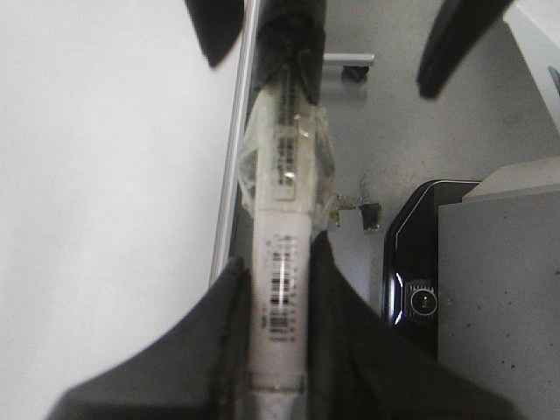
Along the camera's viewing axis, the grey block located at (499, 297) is 61 cm out.
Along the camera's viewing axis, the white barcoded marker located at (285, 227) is 11 cm out.
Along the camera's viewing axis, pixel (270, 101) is 12 cm out.
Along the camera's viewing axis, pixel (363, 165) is 111 cm out.
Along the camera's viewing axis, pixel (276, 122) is 11 cm out.
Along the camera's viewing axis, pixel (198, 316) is 9 cm out.
